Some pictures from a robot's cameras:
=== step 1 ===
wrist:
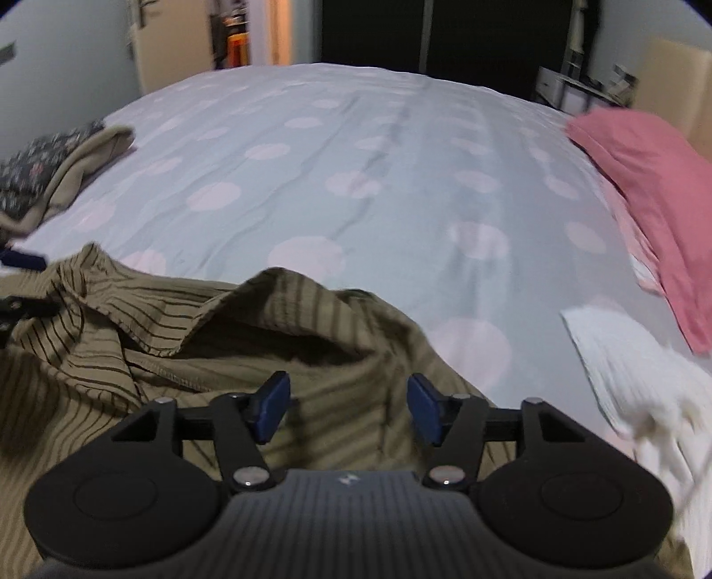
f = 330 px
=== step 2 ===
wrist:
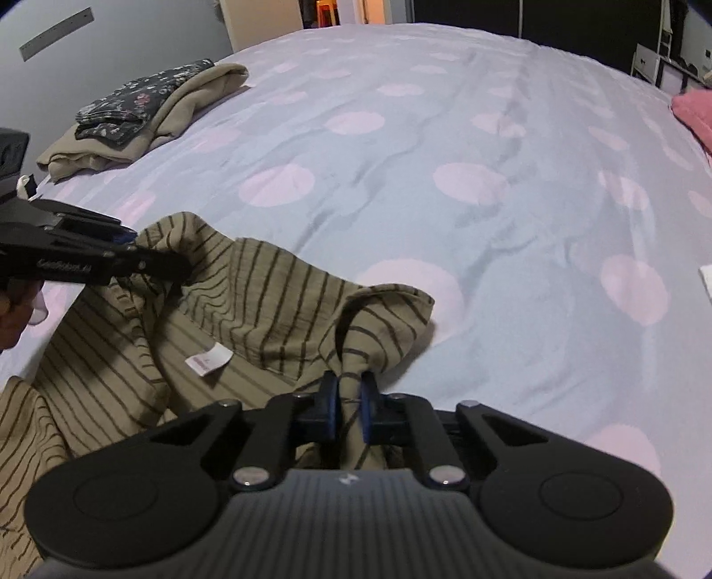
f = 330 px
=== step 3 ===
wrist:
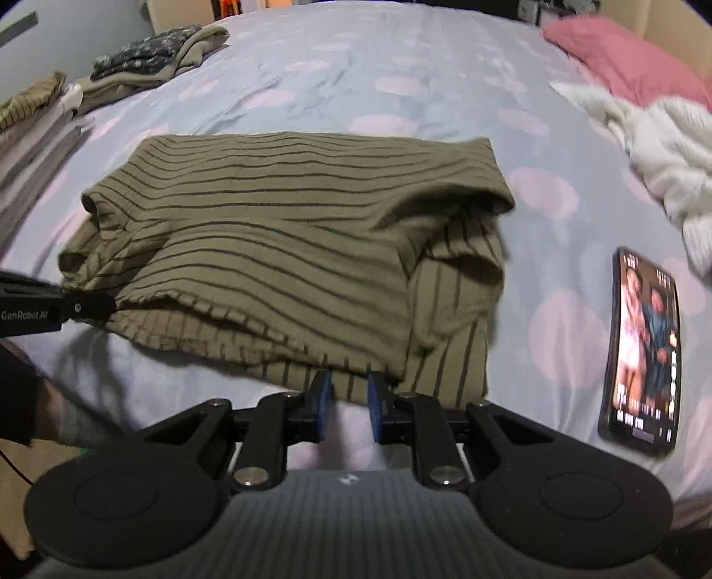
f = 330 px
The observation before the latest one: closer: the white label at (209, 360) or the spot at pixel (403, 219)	the white label at (209, 360)
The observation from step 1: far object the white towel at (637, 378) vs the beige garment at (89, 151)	the beige garment
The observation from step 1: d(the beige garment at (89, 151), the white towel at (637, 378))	0.849m
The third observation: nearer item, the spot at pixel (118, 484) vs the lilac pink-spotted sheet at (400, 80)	the spot at pixel (118, 484)
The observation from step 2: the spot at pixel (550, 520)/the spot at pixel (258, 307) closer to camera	the spot at pixel (550, 520)
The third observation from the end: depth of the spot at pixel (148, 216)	0.373m
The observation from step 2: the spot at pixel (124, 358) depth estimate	0.166m
